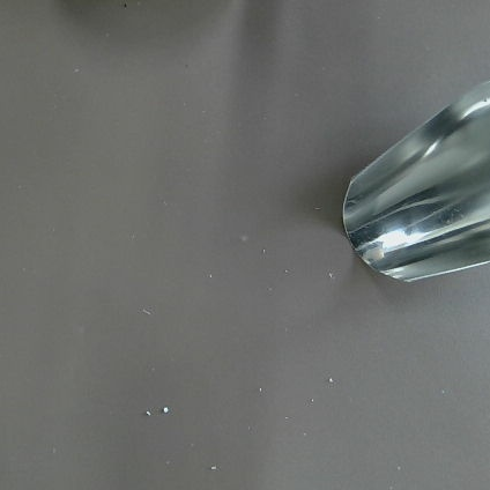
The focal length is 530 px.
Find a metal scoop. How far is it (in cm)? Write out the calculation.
Position in the image: (469, 207)
Edges: (445, 108), (485, 263)
Span in the image = sqrt((485 - 445)^2 + (263 - 108)^2) = 160 px
Physical span: about 9.2 cm
Depth = focal length * physical span / span in the image = 530 * 9.2 / 160 = 30.5 cm
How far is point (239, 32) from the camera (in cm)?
36.9
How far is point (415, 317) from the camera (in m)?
0.326
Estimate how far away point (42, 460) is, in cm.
33.4
